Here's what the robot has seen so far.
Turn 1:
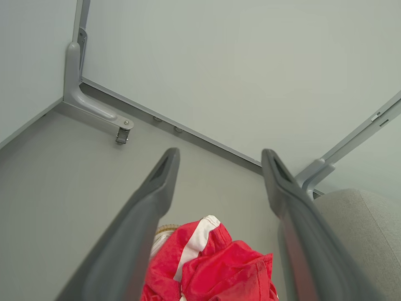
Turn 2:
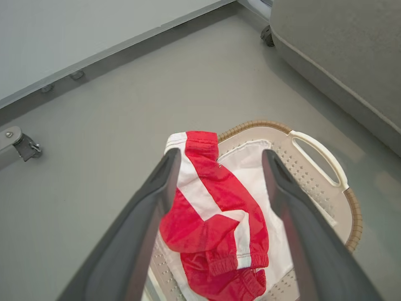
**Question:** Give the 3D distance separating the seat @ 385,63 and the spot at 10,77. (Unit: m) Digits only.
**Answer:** 0.762

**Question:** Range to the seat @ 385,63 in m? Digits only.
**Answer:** 0.302

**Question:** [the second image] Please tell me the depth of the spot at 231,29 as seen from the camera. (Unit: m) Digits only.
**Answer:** 0.658

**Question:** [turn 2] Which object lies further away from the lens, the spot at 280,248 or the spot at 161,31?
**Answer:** spot at 161,31

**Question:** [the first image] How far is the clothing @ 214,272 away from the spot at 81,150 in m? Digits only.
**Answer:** 0.496

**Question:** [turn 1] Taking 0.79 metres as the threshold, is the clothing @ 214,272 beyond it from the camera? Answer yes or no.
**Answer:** No

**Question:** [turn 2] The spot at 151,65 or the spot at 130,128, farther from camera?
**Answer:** spot at 151,65

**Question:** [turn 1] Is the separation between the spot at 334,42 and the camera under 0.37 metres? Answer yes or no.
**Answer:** No

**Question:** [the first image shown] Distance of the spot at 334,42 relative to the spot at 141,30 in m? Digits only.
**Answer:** 0.553

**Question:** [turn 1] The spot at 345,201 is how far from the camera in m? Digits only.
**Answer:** 0.563

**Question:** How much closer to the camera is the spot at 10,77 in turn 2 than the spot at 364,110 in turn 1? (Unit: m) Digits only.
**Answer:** 0.189

